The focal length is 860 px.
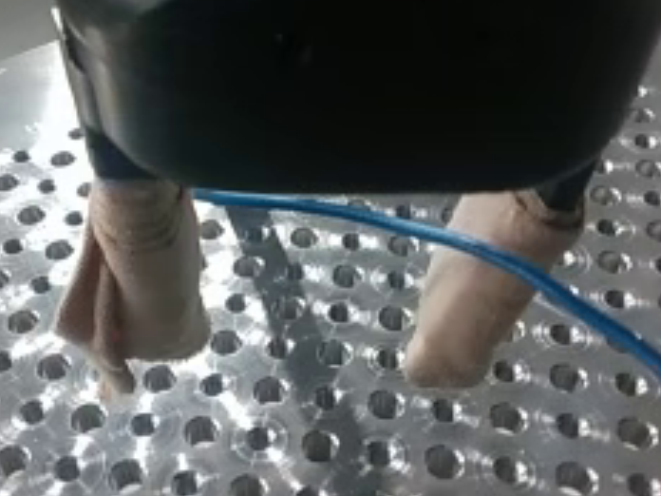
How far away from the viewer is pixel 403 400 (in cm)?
20.8

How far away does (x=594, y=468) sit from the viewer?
0.638ft

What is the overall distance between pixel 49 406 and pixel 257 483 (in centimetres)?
5.6

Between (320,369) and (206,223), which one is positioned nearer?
(320,369)

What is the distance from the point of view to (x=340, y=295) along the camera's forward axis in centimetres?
23.4

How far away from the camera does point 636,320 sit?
0.23 m

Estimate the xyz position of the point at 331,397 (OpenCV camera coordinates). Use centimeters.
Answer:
(0.0, 3.6, 21.0)

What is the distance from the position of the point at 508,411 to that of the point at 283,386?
54mm

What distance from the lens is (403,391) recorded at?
0.689 feet

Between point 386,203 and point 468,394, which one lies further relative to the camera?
point 386,203

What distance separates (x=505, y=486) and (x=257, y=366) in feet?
0.21

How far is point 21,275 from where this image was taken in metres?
0.24

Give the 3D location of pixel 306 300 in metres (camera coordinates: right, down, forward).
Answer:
(-0.007, 0.014, 0.232)

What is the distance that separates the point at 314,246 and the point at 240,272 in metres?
0.02

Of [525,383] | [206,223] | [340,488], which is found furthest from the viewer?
[206,223]

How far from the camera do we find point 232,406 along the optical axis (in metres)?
0.21

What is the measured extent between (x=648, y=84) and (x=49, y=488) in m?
0.23

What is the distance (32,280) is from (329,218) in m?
0.09

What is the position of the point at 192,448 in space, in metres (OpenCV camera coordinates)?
(-0.032, 0.047, 0.198)

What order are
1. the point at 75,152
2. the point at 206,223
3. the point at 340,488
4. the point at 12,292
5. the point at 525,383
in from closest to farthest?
1. the point at 340,488
2. the point at 525,383
3. the point at 12,292
4. the point at 206,223
5. the point at 75,152

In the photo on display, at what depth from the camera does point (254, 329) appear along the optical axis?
0.23 metres

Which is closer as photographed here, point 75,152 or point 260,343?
point 260,343

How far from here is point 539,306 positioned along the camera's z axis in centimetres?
23.0
